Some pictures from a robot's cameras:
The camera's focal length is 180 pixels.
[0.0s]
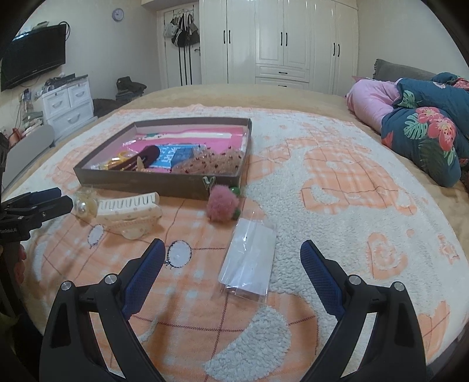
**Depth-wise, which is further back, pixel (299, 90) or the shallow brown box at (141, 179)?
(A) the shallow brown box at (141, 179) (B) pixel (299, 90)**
(B)

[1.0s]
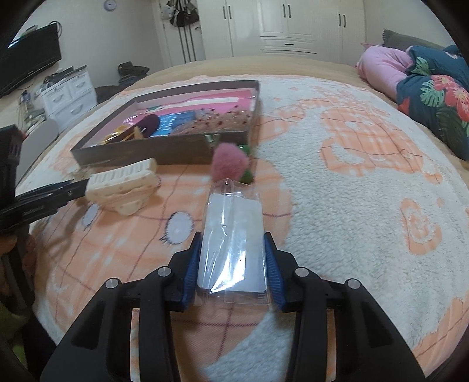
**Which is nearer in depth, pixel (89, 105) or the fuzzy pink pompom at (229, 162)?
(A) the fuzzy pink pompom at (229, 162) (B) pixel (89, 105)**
(A)

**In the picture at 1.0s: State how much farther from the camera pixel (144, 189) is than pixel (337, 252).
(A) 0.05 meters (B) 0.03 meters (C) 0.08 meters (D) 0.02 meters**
(A)

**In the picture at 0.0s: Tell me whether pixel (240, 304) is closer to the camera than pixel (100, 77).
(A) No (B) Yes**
(B)

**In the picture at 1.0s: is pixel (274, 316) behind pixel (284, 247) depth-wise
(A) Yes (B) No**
(B)

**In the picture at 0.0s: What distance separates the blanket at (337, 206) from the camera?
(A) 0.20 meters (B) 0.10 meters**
(A)

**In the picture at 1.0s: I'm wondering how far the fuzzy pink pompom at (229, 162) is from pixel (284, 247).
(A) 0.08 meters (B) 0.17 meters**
(A)

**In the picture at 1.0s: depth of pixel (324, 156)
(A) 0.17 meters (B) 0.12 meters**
(A)

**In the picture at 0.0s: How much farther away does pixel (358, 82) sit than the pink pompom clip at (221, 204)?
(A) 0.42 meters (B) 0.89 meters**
(A)

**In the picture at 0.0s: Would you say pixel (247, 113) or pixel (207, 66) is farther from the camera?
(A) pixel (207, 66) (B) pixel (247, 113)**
(A)

